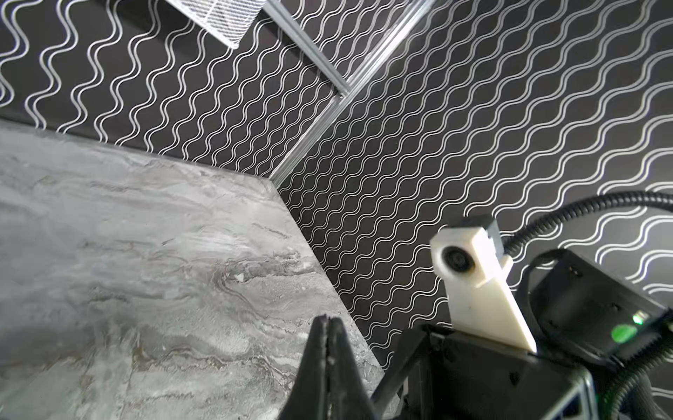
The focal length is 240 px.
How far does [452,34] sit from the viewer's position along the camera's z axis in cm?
63.3

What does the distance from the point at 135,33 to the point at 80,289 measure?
1.266 feet

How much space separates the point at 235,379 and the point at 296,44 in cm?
64.9

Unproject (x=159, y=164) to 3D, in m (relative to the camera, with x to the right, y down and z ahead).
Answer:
(-0.380, -0.066, 0.523)

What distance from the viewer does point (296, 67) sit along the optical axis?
625 millimetres

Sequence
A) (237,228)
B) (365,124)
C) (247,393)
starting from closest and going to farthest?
(247,393) < (237,228) < (365,124)

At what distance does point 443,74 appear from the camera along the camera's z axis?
636mm

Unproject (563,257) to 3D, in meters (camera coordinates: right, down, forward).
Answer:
(0.185, 0.045, 0.186)

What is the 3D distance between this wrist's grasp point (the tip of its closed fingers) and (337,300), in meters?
0.612

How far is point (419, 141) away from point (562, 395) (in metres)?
0.603

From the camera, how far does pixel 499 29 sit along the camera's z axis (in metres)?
0.574

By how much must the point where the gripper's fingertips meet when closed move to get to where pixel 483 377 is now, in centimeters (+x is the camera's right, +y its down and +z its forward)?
(9.7, 5.6, 5.4)

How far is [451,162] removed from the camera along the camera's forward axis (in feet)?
1.977

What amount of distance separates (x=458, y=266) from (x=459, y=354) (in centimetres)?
5.7

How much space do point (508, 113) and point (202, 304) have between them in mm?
734

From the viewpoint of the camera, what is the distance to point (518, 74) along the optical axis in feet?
1.785

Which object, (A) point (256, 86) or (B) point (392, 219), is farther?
(B) point (392, 219)

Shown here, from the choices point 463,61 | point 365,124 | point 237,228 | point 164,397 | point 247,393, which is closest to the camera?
point 164,397

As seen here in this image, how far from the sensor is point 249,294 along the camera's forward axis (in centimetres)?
46.9

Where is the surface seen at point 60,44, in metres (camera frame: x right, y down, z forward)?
(-0.415, -0.217, 0.359)

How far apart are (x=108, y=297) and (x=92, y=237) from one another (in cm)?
9.2

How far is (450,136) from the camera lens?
0.611 m

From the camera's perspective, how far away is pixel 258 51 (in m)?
0.542

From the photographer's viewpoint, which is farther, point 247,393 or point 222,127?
point 222,127

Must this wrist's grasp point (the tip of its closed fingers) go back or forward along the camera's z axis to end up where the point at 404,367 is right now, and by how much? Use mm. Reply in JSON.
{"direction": "forward", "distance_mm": 59}

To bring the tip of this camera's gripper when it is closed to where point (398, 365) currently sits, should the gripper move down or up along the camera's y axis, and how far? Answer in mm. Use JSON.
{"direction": "down", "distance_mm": 53}
